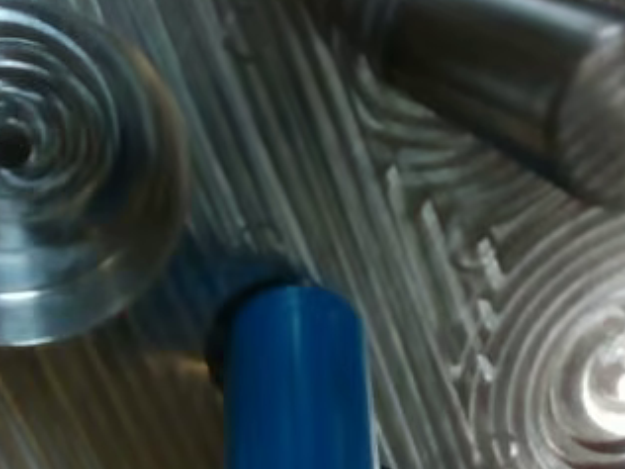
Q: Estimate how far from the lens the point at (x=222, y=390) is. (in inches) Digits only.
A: 6.1
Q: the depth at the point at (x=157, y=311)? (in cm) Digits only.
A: 14.8
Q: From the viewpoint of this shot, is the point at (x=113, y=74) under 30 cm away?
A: yep
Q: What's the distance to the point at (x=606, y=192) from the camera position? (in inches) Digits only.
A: 4.4
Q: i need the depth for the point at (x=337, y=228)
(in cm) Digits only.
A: 15.1
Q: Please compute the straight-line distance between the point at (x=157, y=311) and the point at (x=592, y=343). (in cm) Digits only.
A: 6.1
